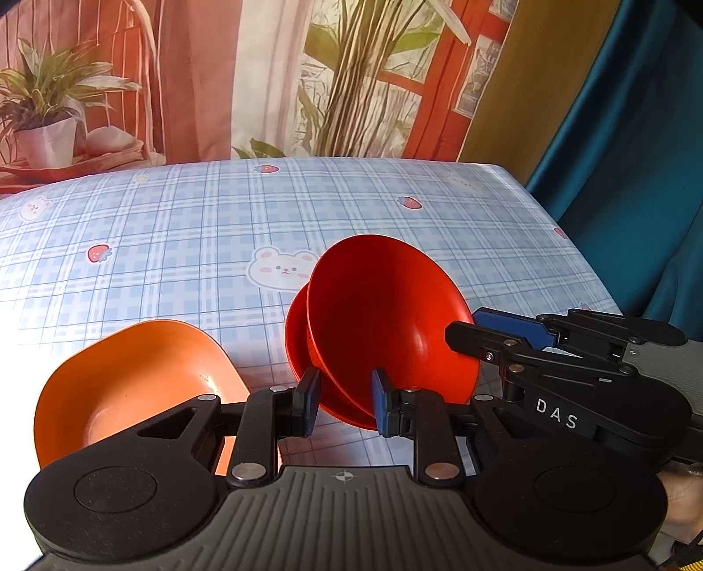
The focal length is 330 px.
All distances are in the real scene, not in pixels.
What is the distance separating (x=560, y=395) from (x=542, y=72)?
0.66 m

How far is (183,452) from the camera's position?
61 mm

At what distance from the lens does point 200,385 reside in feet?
0.64

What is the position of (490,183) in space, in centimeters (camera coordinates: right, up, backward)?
(24.6, 18.9, -49.1)

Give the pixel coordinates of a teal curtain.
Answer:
(637, 154)

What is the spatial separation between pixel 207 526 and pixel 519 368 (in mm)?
132

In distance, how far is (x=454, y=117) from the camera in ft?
1.55

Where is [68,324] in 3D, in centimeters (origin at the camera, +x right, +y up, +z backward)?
(-23.7, -2.5, -20.4)

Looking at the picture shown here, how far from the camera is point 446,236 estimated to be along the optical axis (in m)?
0.37

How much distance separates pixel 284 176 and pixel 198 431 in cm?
35.9

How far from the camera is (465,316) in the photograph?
199mm

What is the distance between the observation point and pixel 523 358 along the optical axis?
13.5cm

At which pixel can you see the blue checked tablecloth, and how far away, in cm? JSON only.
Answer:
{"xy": [176, 246], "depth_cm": 27.9}

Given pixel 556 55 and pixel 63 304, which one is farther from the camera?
pixel 556 55

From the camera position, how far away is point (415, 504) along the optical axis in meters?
0.05

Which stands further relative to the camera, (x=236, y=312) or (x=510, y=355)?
(x=236, y=312)

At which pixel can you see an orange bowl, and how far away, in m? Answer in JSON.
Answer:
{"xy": [128, 387], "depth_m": 0.181}

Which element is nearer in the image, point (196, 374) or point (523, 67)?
point (196, 374)

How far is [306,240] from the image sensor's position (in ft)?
1.04

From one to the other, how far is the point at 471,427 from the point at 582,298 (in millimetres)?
394
